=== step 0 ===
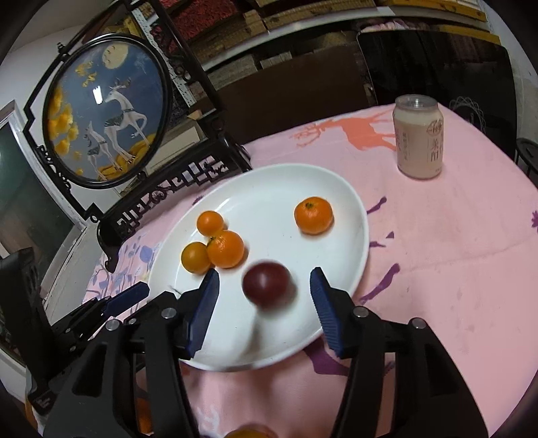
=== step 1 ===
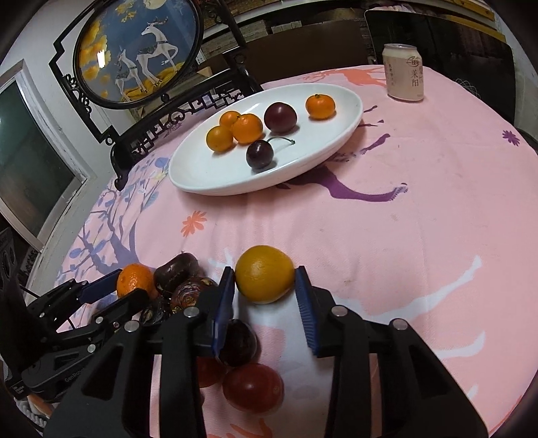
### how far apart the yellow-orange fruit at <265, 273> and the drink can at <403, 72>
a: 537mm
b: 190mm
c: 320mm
c

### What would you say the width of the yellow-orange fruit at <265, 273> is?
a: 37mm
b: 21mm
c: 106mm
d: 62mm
a

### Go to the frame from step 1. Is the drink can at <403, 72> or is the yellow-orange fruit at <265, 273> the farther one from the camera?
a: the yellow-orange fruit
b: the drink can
b

